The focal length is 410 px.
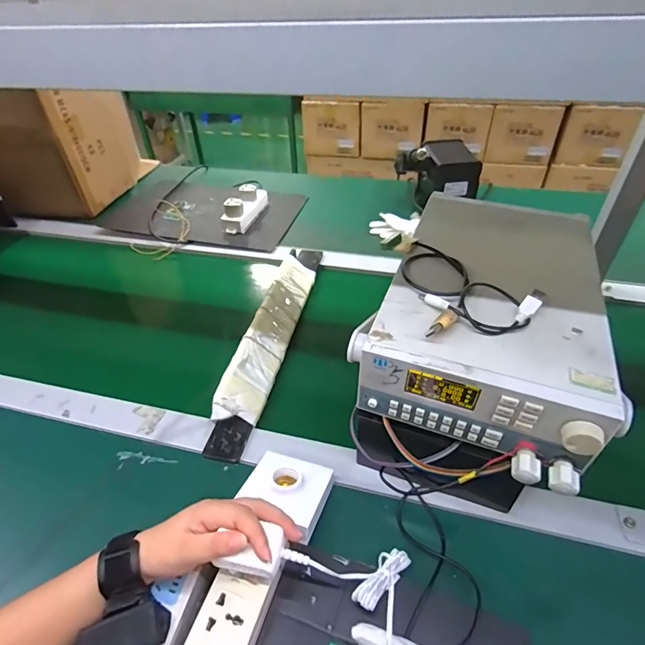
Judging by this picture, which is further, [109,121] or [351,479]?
[109,121]

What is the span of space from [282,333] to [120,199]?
28.95 inches

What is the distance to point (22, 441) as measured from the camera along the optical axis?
0.67 m

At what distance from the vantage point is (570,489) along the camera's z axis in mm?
347

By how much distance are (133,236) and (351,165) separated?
61.10 inches

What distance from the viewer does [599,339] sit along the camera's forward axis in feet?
1.26

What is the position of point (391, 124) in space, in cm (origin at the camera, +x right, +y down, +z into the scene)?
(34.1, -98.0, 204.7)

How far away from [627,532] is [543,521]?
0.273ft

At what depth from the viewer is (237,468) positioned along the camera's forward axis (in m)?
0.52

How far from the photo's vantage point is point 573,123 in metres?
1.90

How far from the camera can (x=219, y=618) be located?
361 mm

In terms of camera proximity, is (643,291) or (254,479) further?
(643,291)

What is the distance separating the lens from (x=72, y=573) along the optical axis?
38.4 cm

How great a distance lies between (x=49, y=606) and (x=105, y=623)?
59mm

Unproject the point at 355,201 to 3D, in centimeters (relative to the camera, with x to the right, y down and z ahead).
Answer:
(8.8, -32.3, 110.0)

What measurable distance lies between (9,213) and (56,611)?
0.98m

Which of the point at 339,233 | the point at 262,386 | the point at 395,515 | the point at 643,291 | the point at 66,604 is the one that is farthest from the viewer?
the point at 339,233

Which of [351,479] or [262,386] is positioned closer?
[351,479]

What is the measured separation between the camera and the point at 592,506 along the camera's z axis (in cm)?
47.5

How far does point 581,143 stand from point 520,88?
0.40 metres

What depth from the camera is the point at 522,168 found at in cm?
206.5

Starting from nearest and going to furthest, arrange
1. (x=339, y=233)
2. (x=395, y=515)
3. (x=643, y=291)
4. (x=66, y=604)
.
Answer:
(x=66, y=604)
(x=395, y=515)
(x=643, y=291)
(x=339, y=233)

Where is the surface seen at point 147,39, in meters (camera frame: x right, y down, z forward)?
(-0.624, -1.005, 1.472)
